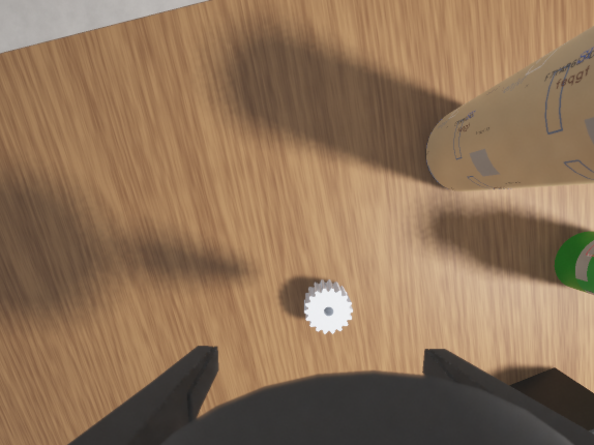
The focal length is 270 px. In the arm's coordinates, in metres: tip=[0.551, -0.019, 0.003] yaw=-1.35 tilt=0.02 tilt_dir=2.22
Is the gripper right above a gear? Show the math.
Gear: at (324, 300)
Going straight down, the gripper lands at: (314, 297)
Error right in the picture ≈ 0.007 m
Error up in the picture ≈ -0.002 m
Picture right, in the arm's axes = (cos(yaw), sin(yaw)) = (cos(-1.35), sin(-1.35)) = (0.219, -0.976)
Picture up, in the arm's axes = (-sin(yaw), cos(yaw)) = (0.976, 0.219)
Move = error right × picture right + error up × picture up = 0.007 × (0.219, -0.976) + (-0.002) × (0.976, 0.219) = (0.000, -0.007) m
New position = tip + move = (0.551, -0.019) + (0.000, -0.007) = (0.551, -0.026) m
Distance to move = √(0.000² + (-0.007)²) = 0.007 m
Lined up (within 0.02 m)? 0.007 < 0.02, so yes
